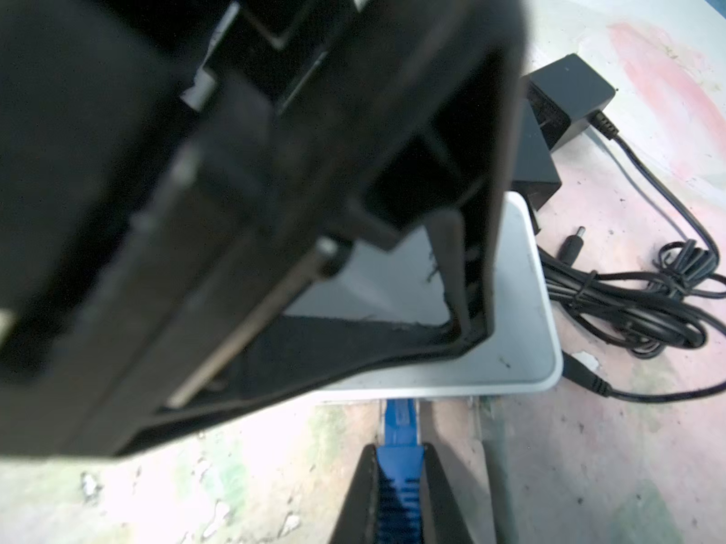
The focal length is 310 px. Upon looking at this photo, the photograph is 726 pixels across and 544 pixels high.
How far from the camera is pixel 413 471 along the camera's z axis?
8.0cm

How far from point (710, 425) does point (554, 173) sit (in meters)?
0.122

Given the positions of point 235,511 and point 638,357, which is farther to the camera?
point 638,357

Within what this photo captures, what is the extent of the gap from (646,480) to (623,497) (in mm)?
14

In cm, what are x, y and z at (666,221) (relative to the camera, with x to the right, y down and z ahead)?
(17.6, -2.8, 16.1)

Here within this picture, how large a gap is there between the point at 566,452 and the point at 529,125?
131 mm

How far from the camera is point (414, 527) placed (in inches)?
2.90

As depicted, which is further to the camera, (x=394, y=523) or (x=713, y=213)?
(x=713, y=213)

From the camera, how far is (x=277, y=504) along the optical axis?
0.091 m

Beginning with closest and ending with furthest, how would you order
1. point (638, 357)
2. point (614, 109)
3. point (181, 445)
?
point (181, 445) < point (638, 357) < point (614, 109)

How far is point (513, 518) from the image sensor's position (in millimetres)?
94

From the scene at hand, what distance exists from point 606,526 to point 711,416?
0.074 m

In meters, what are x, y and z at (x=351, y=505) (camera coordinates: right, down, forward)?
(-0.002, 0.050, 0.069)

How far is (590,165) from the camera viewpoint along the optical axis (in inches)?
6.73

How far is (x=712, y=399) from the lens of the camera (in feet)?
0.390

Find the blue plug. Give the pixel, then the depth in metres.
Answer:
(397, 422), 0.088 metres

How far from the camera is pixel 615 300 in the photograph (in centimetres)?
11.1

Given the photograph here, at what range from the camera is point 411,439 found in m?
0.085

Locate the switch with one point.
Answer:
[525,339]
